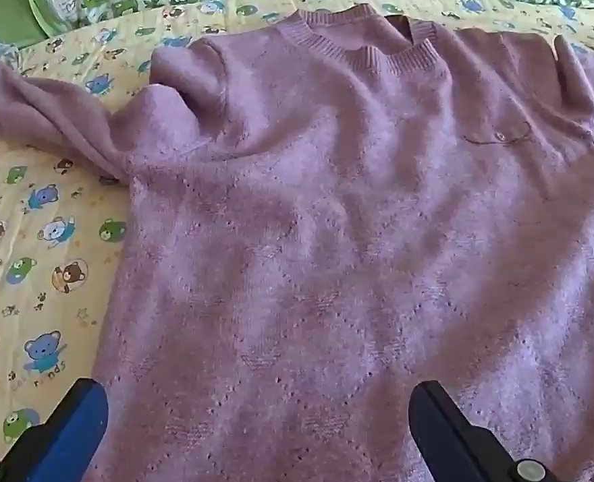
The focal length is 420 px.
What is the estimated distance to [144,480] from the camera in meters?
0.179

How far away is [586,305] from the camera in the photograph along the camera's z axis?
231 mm

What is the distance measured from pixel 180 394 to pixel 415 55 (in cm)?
34.4

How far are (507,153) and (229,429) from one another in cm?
28.9

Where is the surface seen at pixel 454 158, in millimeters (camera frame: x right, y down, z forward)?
(121, -64, 299)

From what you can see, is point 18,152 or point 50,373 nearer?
point 50,373

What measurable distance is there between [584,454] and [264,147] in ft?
0.961

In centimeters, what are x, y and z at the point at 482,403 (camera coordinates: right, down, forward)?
(10.4, 8.7, 20.1)

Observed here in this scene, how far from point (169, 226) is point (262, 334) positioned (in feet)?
0.309

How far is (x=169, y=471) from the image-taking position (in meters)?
0.183

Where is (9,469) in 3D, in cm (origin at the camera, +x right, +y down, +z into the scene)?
(-5.7, 4.6, 5.9)

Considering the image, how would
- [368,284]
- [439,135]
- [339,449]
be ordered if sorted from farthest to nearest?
[439,135] → [368,284] → [339,449]

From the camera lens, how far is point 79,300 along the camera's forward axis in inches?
10.21

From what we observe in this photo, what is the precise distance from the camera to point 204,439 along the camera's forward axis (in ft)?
0.633

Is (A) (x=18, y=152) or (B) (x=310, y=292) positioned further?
(A) (x=18, y=152)

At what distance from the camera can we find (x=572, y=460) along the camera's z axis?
0.580ft

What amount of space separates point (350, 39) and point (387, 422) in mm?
324

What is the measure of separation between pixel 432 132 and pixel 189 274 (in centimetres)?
21.3

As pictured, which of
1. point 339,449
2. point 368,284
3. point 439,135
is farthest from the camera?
point 439,135

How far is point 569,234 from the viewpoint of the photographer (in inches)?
10.30

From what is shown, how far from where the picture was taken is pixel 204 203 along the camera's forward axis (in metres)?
0.266

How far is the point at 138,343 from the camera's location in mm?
221

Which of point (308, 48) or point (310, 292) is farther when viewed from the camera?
point (308, 48)
